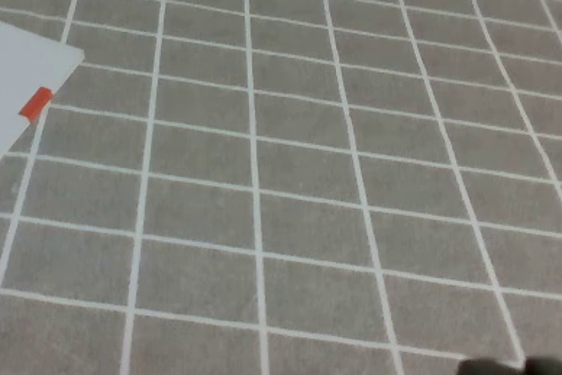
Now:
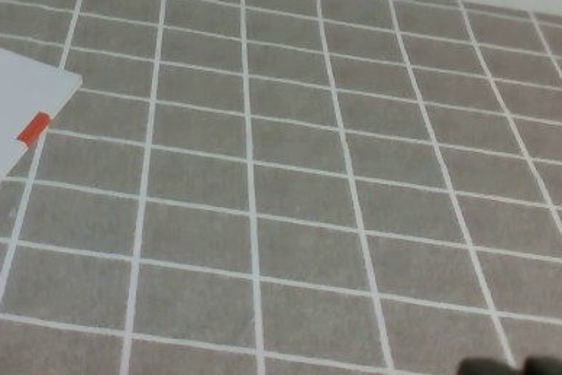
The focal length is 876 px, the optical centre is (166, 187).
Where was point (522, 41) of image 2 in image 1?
[527, 15]
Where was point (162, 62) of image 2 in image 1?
[165, 37]
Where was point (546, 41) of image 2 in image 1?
[552, 15]
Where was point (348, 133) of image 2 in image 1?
[352, 109]
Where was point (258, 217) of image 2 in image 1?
[261, 193]
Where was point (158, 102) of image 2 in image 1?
[161, 77]
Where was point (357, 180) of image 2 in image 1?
[360, 156]
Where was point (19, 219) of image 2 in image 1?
[21, 194]
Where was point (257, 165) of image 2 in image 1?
[260, 141]
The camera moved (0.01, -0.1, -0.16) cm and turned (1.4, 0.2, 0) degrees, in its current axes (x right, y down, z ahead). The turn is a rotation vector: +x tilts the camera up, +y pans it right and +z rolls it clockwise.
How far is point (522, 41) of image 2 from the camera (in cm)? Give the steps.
Match in image 1: (527, 15)
Lens distortion: small
Corrected for the turn = (527, 15) rotated by (-1.4, -0.2, 0) degrees = (522, 37)
Disparity in y = 37 − 41 = -4 px, too small to triangulate
Depth ≈ 55.0 cm
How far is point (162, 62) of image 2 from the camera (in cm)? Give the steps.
Match in image 1: (165, 37)
Lens distortion: small
Corrected for the turn = (165, 37) rotated by (-1.4, -0.2, 0) degrees = (162, 59)
Disparity in y = 59 − 62 = -3 px, too small to triangulate
Depth ≈ 46.2 cm
